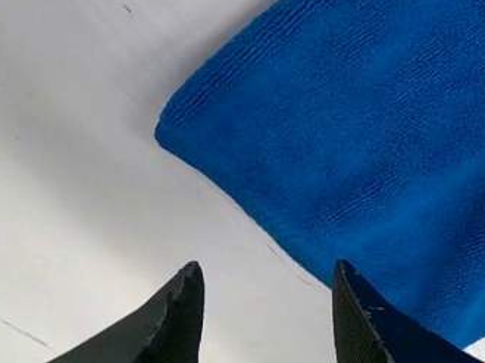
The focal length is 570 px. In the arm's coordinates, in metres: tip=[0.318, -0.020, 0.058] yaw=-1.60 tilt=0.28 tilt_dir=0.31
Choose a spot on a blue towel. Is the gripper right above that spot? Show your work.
Blue towel: pixel (484, 110)
Spot straight below the gripper: (276, 177)
Gap right in the picture ≈ 0.061 m
Gap up in the picture ≈ 0.027 m
Picture right, in the arm's axes = (cos(yaw), sin(yaw)) = (cos(-1.60), sin(-1.60)) = (-0.029, -1.000)
Picture up, in the arm's axes = (-sin(yaw), cos(yaw)) = (1.000, -0.029)
Move = gap right · picture right + gap up · picture up = 0.061 · (-0.029, -1.000) + 0.027 · (1.000, -0.029) = (0.025, -0.062) m
Target = tip + move = (0.318, -0.020) + (0.025, -0.062) = (0.343, -0.082) m
Distance to move = √(0.025² + (-0.062)²) = 0.067 m
Lined up (within 0.02 m)? 0.067 ≥ 0.02, so no
